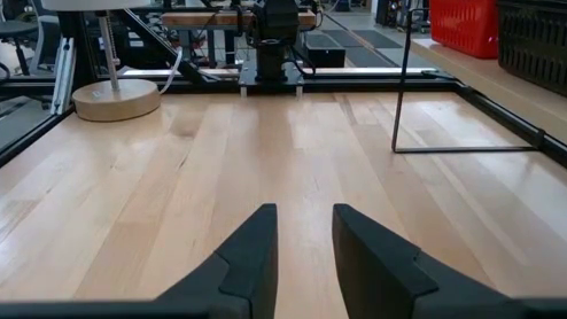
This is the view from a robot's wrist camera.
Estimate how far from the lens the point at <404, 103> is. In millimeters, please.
Approx. 699 millimeters.

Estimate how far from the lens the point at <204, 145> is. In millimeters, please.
Approx. 533 millimeters.

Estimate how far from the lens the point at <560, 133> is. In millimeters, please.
Approx. 229 millimeters.

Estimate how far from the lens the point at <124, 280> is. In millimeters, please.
Approx. 303 millimeters.

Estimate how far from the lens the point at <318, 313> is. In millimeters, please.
Approx. 279 millimeters.

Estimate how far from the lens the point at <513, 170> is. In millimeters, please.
Approx. 483 millimeters.

